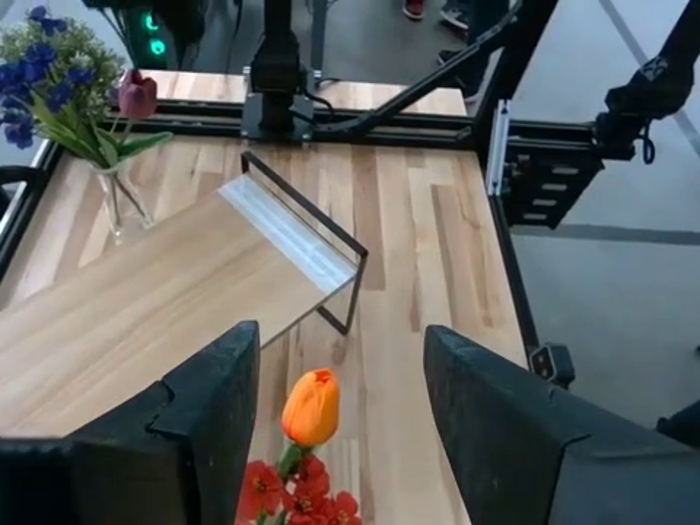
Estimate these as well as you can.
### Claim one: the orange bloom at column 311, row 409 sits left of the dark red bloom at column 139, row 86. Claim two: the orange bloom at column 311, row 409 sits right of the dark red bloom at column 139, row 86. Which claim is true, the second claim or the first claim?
the second claim

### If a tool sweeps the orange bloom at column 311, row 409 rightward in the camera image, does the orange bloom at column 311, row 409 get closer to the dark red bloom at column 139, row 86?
no

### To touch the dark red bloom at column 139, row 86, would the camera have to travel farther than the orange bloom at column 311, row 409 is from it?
yes

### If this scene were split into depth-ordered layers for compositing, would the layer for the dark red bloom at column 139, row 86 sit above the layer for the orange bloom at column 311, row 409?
no

